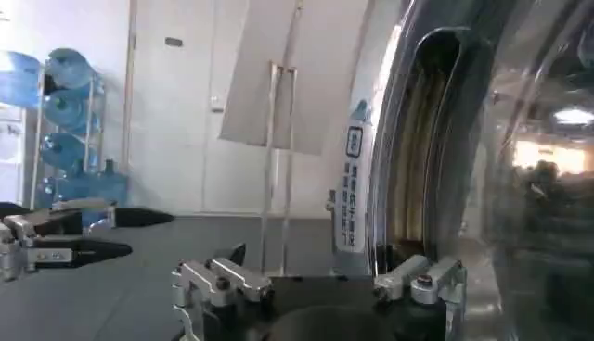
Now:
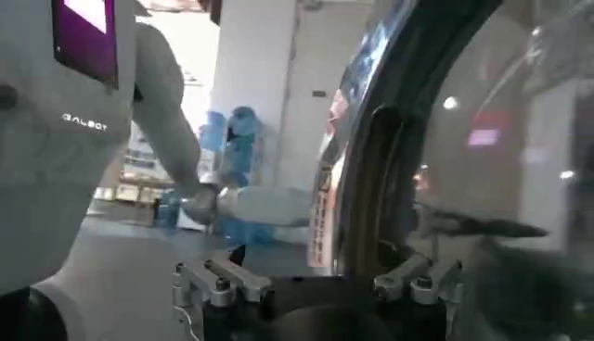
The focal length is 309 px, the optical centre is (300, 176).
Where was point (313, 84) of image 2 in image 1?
[167, 29]
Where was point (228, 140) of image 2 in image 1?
[47, 93]
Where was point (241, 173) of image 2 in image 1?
[73, 138]
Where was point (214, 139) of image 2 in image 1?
[24, 91]
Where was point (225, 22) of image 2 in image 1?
out of view
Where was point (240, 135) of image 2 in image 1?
[66, 87]
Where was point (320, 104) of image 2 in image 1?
[176, 54]
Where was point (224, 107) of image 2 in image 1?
[36, 47]
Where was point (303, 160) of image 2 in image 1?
[161, 121]
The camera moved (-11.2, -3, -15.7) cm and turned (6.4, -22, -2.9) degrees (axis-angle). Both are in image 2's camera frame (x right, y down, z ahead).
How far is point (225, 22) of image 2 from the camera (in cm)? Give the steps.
In image 1: out of view, so can't triangulate
Depth: about 264.0 cm
